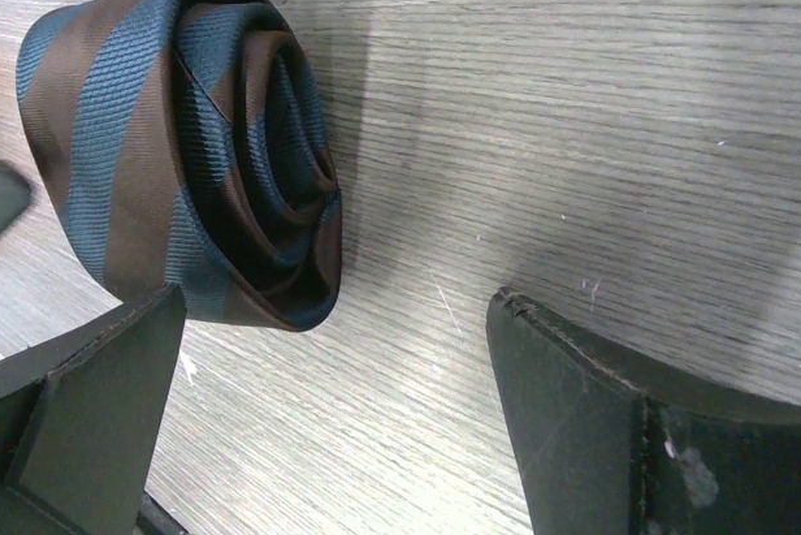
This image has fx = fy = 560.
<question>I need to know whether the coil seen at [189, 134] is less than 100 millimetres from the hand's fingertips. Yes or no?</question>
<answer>yes</answer>
